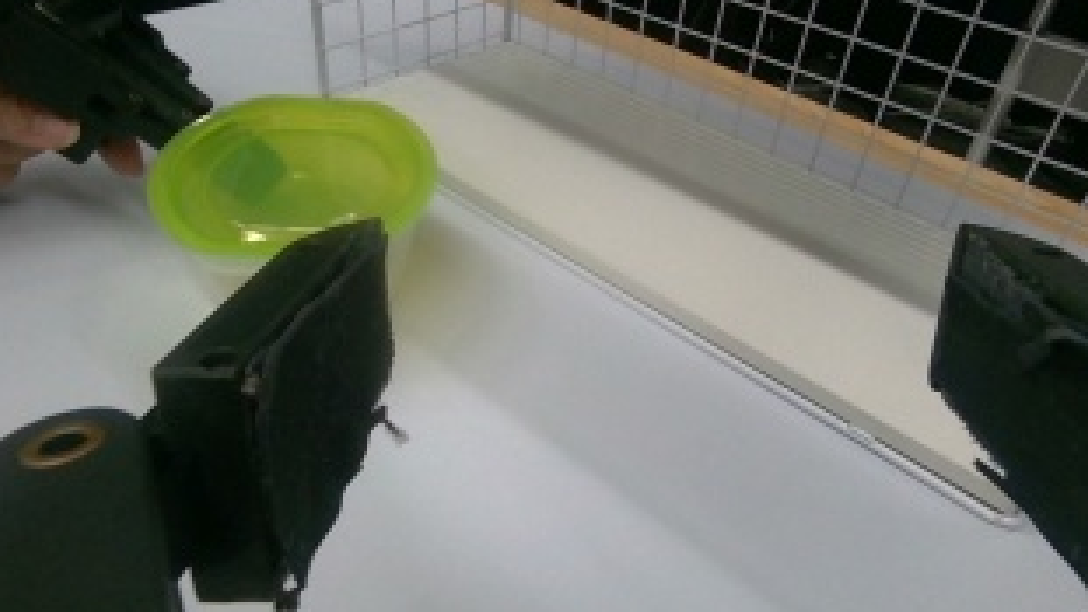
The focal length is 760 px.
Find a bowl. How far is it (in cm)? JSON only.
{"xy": [292, 173], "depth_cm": 32.7}
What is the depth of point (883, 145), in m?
0.508
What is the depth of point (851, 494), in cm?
27.3
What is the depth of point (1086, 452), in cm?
7.1
